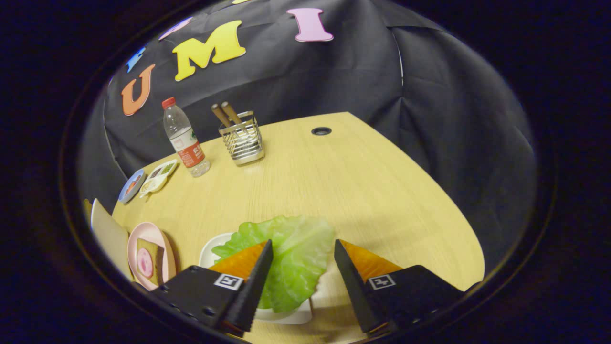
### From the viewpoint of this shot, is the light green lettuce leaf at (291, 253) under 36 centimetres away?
yes

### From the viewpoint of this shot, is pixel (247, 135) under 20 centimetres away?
no

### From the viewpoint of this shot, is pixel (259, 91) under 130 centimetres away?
yes

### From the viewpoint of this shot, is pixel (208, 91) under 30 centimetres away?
no

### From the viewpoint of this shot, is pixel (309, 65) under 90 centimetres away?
yes

